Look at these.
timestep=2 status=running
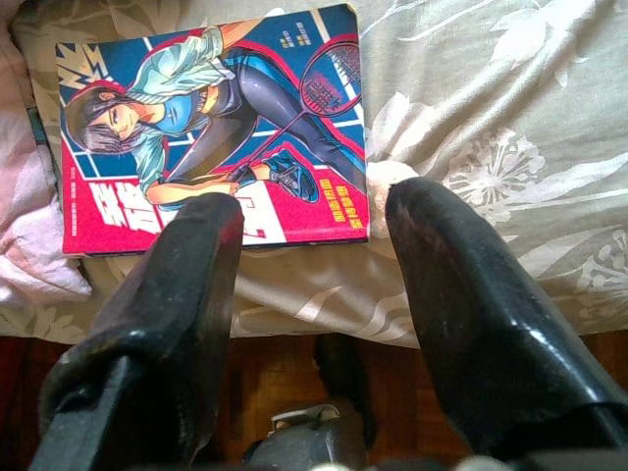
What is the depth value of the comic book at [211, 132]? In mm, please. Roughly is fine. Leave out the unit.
271

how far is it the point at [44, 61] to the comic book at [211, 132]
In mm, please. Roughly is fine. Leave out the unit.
150

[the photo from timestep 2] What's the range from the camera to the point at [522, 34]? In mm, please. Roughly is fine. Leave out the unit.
252

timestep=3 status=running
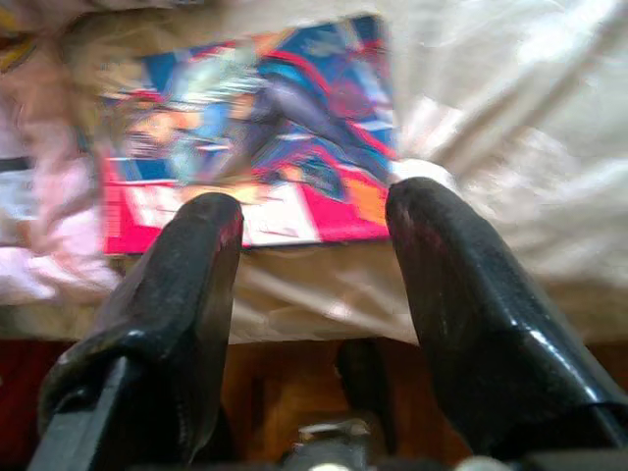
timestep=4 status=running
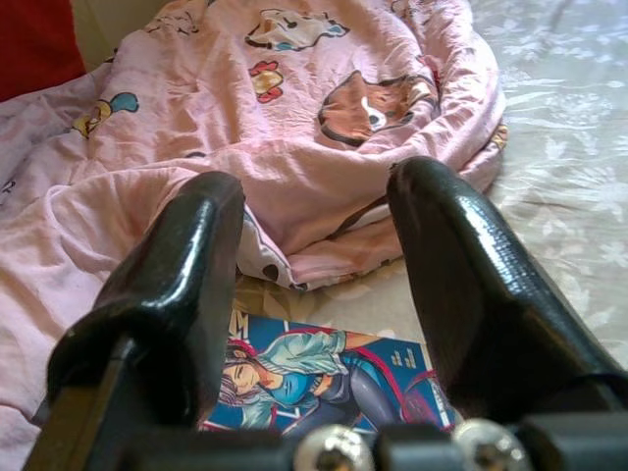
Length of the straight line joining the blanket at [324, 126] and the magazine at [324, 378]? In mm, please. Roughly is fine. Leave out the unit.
336

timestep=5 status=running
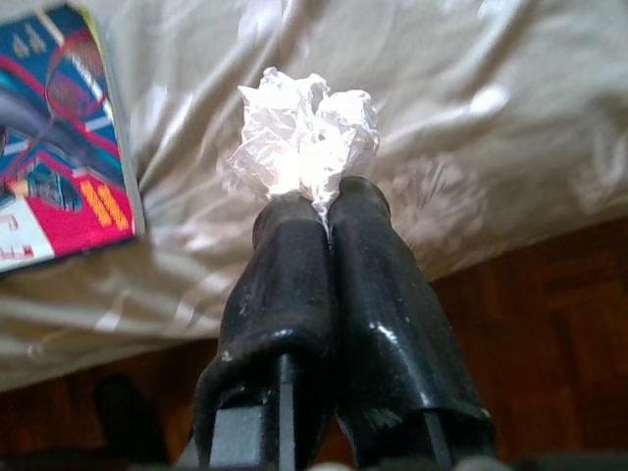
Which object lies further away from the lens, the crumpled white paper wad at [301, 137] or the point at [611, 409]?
point at [611, 409]

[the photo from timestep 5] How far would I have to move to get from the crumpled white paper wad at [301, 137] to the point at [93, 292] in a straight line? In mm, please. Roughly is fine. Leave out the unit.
233

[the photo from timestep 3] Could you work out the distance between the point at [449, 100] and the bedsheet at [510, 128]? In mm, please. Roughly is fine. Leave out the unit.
44

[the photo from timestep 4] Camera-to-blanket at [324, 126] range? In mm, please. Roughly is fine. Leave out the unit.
526

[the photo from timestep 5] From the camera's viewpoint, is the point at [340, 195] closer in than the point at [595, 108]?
Yes.

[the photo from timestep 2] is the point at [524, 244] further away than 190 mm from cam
Yes.

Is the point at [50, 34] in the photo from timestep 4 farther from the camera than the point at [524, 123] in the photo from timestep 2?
Yes.

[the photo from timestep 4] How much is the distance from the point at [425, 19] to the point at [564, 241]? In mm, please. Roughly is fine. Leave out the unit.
497

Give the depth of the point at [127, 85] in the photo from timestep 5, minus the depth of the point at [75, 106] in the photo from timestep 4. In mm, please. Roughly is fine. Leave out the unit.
-356

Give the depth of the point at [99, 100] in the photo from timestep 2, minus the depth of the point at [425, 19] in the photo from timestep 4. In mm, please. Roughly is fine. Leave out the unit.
-410

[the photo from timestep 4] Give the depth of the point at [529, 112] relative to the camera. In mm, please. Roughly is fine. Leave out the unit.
546

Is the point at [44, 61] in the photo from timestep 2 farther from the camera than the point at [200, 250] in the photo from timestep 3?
Yes.

